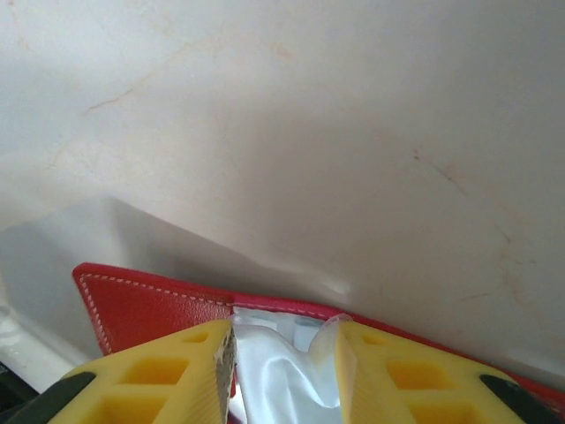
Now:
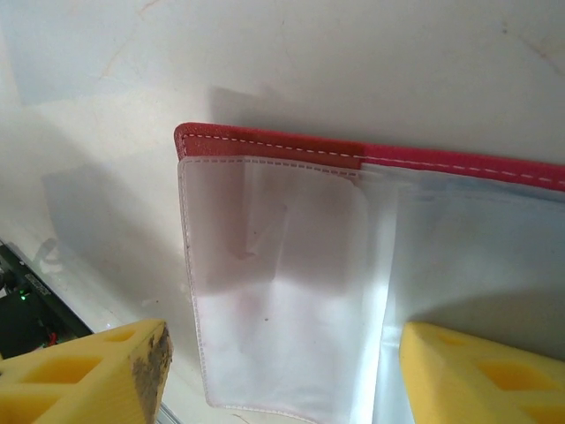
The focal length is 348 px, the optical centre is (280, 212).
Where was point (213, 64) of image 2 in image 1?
[161, 161]
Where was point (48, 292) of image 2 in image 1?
[2, 366]
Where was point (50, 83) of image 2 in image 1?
out of view
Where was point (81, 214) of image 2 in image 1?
[37, 289]
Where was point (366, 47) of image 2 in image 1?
[302, 159]
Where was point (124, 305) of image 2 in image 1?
hidden
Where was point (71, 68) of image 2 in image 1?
[16, 153]
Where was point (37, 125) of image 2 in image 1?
out of view
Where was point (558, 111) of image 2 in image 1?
[468, 223]
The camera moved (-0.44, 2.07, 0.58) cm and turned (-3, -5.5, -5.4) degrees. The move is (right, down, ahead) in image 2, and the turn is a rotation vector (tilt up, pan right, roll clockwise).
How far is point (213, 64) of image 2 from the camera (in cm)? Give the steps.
Same point in image 1: (161, 161)
Lens distortion: small
Corrected for the turn = (161, 161) rotated by (3, 5.5, 5.4) degrees = (202, 135)
Shift in y = 135 - 64 = 71 px
Pixels from centre = 135 - 212 = -77 px
Depth = (focal length · move down - pixels from centre · move ahead) / shift = (348 · 2.07 - (-77) · 0.58) / 71 = (720.36 - (-44.66)) / 71 = 765.02 / 71 = 10.8 cm
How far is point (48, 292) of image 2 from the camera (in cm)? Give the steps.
Same point in image 1: (2, 366)
Lens distortion: small
Corrected for the turn = (2, 366) rotated by (3, 5.5, 5.4) degrees = (46, 312)
Shift in y = 312 - 292 = 20 px
Pixels from centre = 312 - 212 = 100 px
Depth = (focal length · move down - pixels from centre · move ahead) / shift = (348 · 2.07 - 100 · 0.58) / 20 = (720.36 - 58) / 20 = 662.36 / 20 = 33.1 cm
